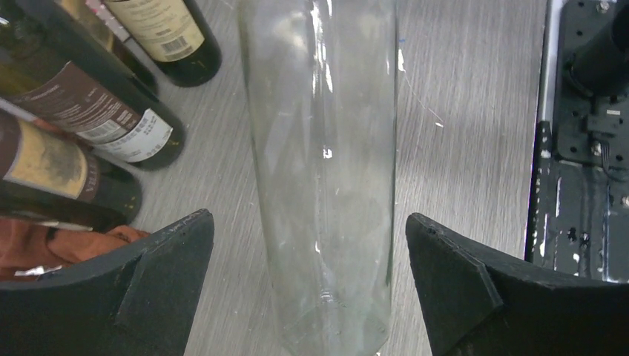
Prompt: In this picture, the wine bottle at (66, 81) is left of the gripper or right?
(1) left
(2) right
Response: 1

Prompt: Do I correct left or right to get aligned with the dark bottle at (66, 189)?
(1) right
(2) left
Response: 2

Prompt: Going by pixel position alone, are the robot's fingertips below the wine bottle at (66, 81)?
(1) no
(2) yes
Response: 2

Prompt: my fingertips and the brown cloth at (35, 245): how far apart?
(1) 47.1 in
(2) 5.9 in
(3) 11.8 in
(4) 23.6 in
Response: 3

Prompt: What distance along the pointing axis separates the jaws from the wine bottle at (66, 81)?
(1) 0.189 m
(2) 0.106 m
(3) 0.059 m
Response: 2

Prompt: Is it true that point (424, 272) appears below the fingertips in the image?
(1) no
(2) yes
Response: 2

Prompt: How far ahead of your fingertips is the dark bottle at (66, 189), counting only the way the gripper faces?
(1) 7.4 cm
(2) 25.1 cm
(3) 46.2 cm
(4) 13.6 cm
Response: 1

